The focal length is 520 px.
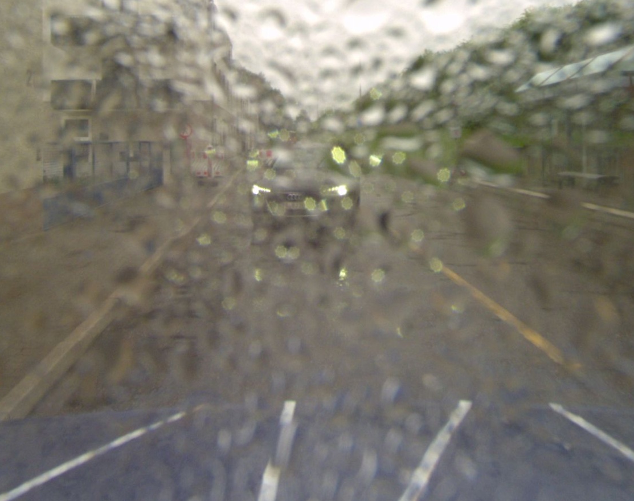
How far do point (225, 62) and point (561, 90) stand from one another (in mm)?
22512

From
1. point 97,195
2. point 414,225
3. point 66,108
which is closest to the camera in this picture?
point 414,225

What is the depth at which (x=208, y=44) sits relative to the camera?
22.9 meters

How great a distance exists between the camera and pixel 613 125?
15.3 meters

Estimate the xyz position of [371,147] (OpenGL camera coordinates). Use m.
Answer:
(4.08, 7.81, -38.63)

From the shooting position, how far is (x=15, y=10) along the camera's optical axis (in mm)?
6833

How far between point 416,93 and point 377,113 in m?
14.1

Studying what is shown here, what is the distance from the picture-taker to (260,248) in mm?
8056

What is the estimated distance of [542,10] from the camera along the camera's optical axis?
58.2ft

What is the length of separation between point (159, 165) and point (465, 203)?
9.94 metres

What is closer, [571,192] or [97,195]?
[97,195]

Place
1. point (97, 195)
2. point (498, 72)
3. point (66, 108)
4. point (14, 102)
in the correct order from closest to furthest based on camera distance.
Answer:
point (14, 102) → point (97, 195) → point (498, 72) → point (66, 108)

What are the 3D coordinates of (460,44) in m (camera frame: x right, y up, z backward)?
(6.73, 9.62, -23.26)

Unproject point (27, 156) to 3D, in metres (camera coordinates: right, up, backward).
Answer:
(-4.44, 1.41, -7.58)

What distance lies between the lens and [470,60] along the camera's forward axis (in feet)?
74.9

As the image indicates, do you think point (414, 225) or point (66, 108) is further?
point (66, 108)

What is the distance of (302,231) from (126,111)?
1773 centimetres

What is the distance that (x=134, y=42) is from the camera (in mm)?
21394

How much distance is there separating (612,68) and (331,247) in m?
6.83

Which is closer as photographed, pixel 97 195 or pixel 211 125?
pixel 97 195

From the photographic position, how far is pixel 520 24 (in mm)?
18069

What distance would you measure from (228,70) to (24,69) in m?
25.2

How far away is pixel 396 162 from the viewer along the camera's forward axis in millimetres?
26074
